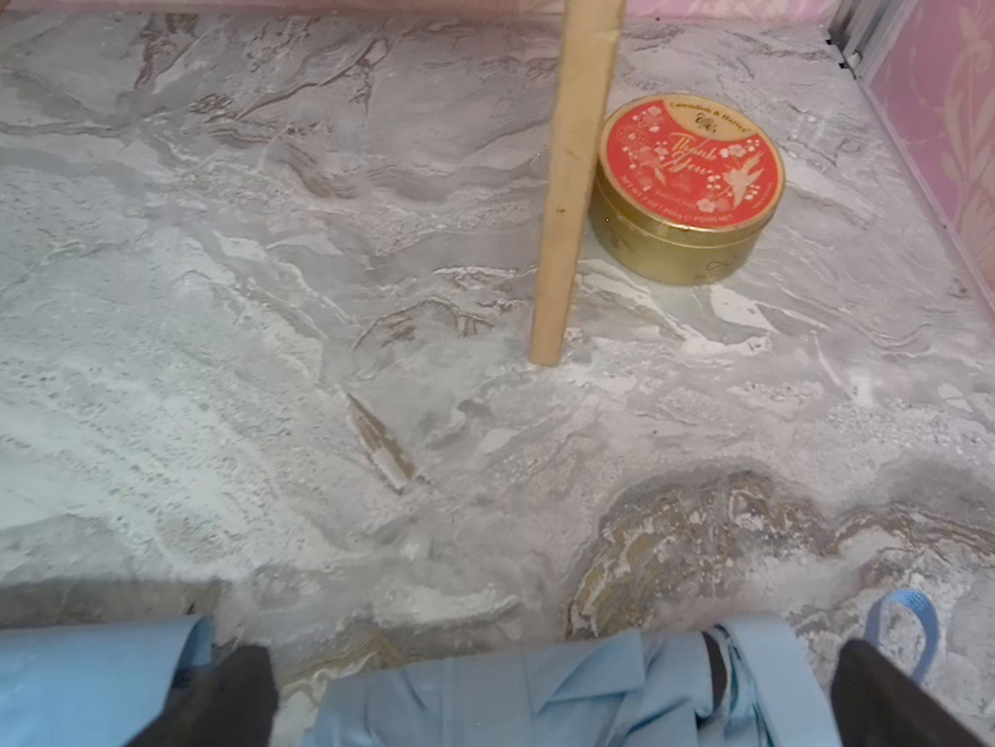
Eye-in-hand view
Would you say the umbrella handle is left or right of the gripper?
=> right
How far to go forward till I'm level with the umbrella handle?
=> 97 millimetres
